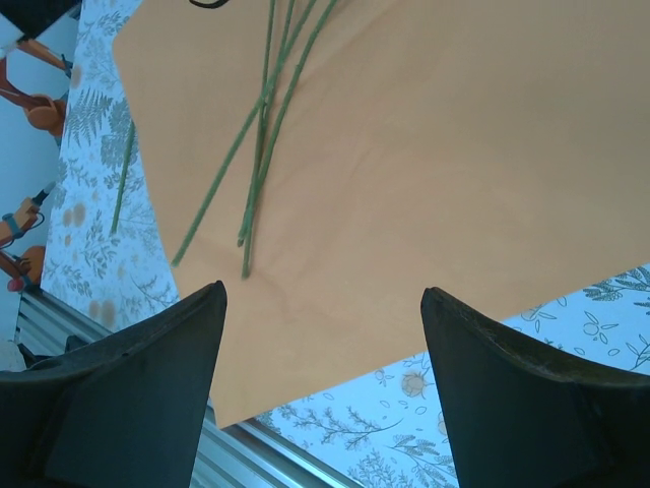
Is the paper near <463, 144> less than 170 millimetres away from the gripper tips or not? No
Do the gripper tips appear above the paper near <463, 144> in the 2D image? No
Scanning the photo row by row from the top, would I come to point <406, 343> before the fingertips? No
